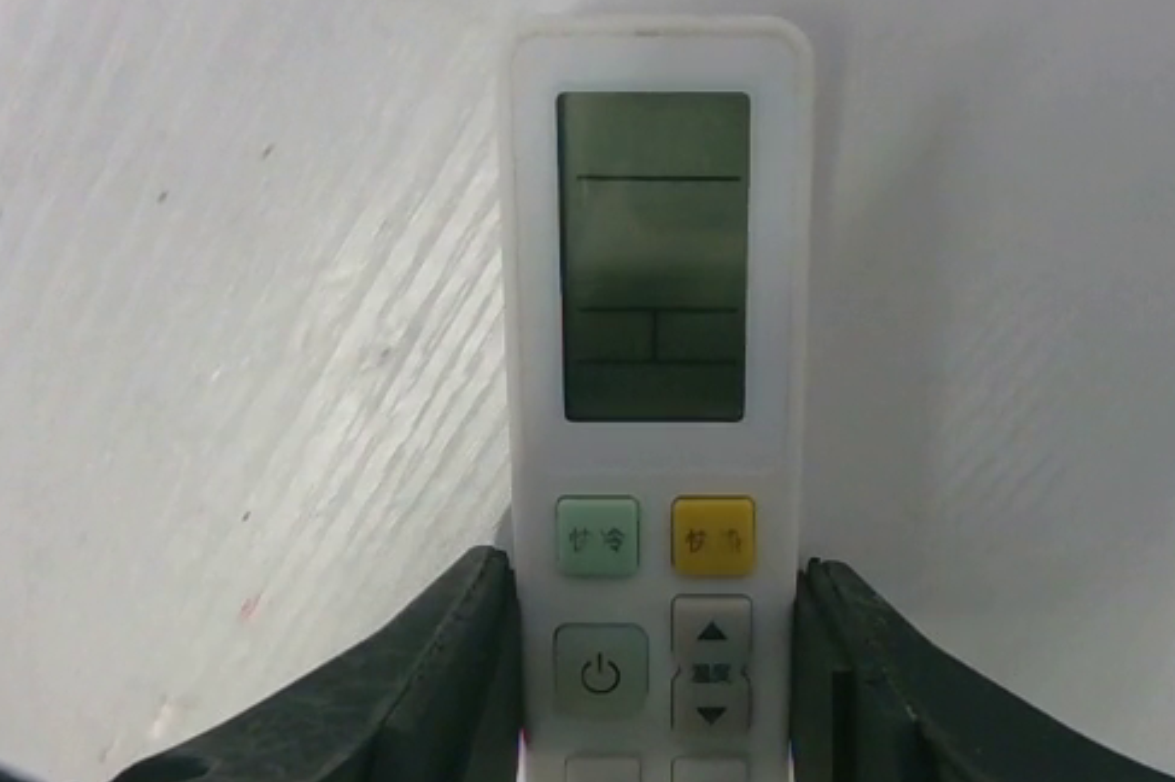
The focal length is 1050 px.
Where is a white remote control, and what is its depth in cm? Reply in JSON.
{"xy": [659, 104], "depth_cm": 11.6}
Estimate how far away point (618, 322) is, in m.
0.12
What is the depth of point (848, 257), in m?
0.14
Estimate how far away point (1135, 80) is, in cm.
13.1
